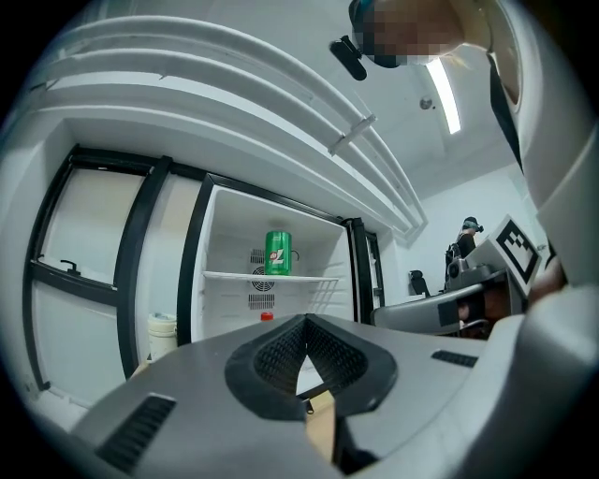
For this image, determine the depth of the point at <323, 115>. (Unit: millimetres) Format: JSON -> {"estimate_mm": 1438}
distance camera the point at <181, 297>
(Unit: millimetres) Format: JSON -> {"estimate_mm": 159}
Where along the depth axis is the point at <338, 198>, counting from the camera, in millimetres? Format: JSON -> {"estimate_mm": 1255}
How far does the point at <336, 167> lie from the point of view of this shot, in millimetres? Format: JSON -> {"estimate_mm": 1175}
